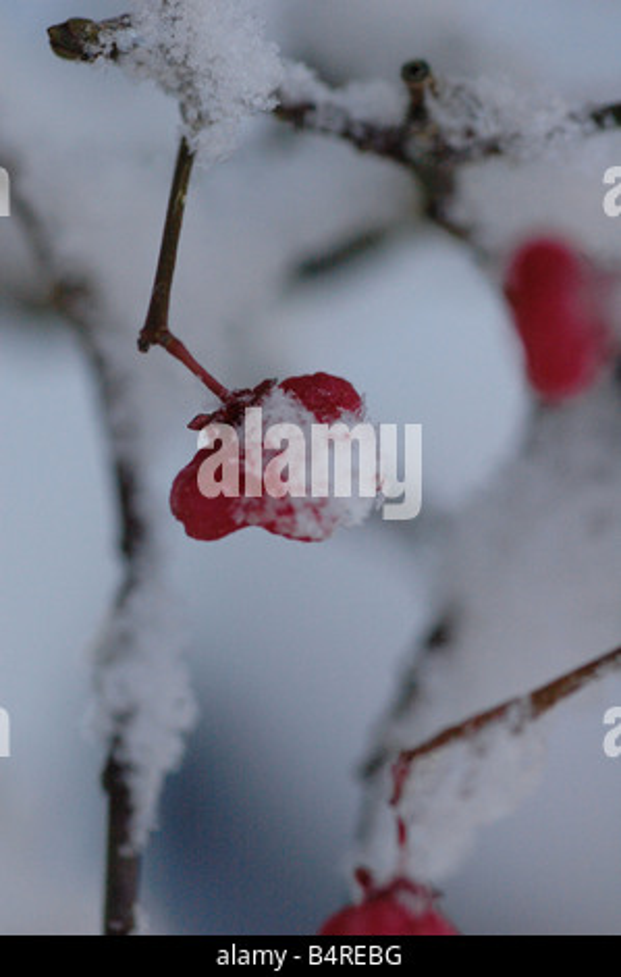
- the point at (563, 55) depth (from camera): 13 cm.
- est. distance the point at (557, 514) to the berry stem located at (167, 277): 6 cm.
- sensor-to-berry stem located at (167, 277) distance: 10 cm.
- real distance the point at (563, 55) to the snow-covered berry located at (252, 479): 5 cm.
- closest to lens, the snow-covered berry located at (252, 479) or the point at (557, 514): The snow-covered berry located at (252, 479).
- the point at (239, 556) distance to camera: 14 cm.
